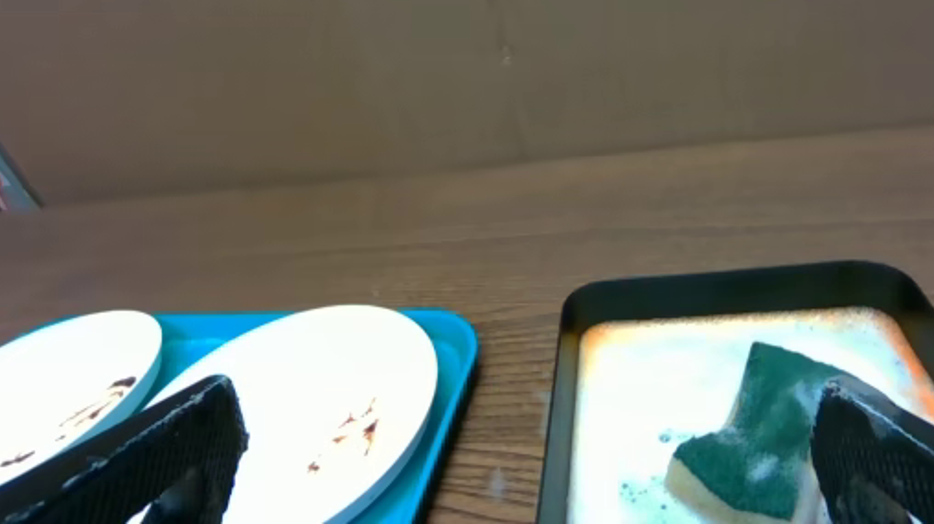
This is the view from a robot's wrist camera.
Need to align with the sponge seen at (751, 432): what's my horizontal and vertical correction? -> Right 0.098 metres and down 0.131 metres
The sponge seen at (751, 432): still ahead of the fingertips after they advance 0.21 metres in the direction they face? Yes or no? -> No
